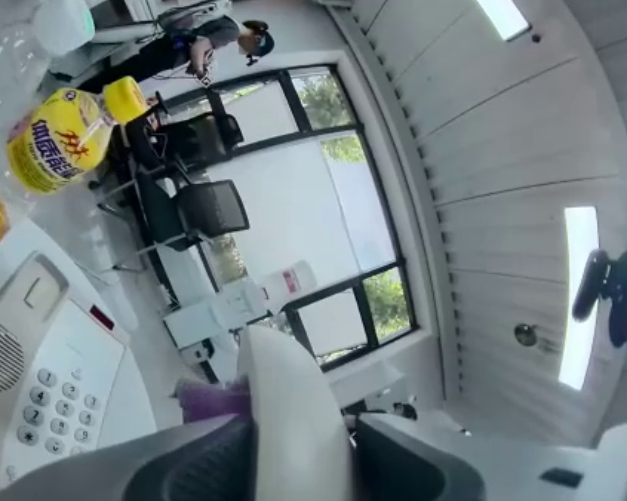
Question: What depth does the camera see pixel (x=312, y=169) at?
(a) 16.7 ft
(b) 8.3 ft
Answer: (b) 8.3 ft

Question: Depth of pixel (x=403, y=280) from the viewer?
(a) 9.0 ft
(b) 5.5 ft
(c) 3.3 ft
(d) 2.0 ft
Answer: (a) 9.0 ft

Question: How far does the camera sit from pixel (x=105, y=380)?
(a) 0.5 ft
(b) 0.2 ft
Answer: (a) 0.5 ft

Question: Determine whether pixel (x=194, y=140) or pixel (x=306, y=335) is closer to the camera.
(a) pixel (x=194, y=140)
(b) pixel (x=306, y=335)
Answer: (a) pixel (x=194, y=140)

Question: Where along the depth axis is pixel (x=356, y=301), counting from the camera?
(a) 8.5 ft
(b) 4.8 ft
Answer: (a) 8.5 ft

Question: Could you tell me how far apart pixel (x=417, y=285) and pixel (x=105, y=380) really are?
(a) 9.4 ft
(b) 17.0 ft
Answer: (a) 9.4 ft

